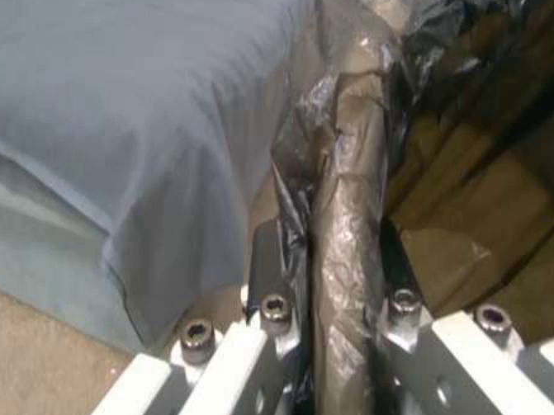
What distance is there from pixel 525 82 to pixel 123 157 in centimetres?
30.2

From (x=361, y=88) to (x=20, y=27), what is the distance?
46.9cm

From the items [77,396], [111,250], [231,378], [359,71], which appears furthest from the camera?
[77,396]

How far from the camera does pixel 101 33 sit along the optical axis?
0.465 meters

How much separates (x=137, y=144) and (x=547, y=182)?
30.2 cm

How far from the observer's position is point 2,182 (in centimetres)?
39.9

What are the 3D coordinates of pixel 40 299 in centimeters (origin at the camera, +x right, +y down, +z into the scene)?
(-32.4, 9.5, 56.3)

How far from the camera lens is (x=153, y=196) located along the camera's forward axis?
36.3 cm

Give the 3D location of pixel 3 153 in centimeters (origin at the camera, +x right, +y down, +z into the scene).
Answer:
(-24.9, -3.7, 37.3)

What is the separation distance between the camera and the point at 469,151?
186 mm

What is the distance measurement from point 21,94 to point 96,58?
0.252 feet

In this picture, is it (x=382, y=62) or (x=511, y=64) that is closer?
(x=382, y=62)

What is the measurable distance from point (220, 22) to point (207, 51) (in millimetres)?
87

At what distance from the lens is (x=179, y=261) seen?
42.1cm

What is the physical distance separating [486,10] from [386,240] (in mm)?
77

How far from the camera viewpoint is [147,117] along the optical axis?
0.369 metres

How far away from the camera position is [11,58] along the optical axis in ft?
1.321

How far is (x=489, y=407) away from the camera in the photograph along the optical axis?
72mm

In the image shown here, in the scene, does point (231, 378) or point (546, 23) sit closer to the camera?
point (231, 378)

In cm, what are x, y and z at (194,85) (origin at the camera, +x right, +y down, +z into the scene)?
(-8.4, -9.4, 41.9)

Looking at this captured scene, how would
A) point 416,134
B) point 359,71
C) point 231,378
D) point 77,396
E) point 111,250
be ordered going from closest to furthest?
1. point 231,378
2. point 359,71
3. point 416,134
4. point 111,250
5. point 77,396

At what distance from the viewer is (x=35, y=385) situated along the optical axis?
0.526m

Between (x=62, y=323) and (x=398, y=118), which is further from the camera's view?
(x=62, y=323)
